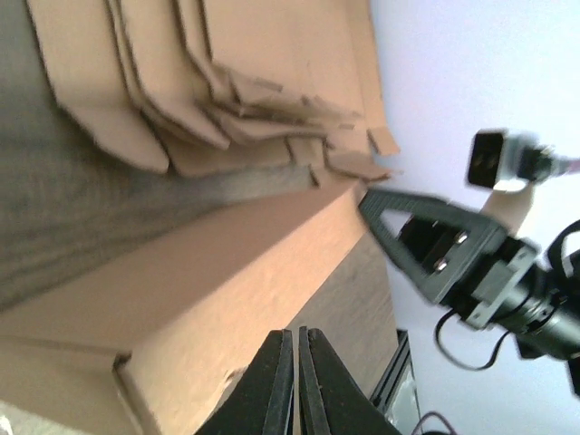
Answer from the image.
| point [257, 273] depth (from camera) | 13.8 cm |
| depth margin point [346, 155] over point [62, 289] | 36.5 cm |
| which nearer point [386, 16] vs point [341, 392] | point [341, 392] |
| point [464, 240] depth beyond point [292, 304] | 6.3 cm |
